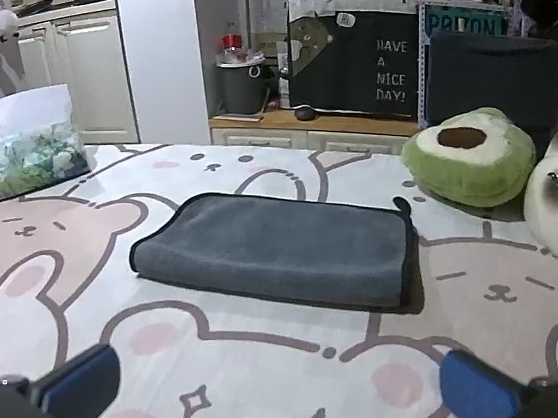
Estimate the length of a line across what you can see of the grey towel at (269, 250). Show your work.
Physical size: about 31.0 cm
Opposite edges: (132, 247), (416, 254)
Size in pixels = sqrt((416 - 132)^2 + (254 - 247)^2) = 284 px
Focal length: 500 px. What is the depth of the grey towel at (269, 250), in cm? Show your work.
Distance from the camera = focal length * physical size / size in pixels = 500 * 31.0 / 284 = 54.6 cm
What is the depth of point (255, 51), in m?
2.426
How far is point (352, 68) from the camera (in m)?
2.213
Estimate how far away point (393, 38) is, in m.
2.073
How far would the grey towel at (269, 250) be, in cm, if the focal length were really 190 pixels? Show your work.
Distance from the camera = focal length * physical size / size in pixels = 190 * 31.0 / 284 = 20.7 cm
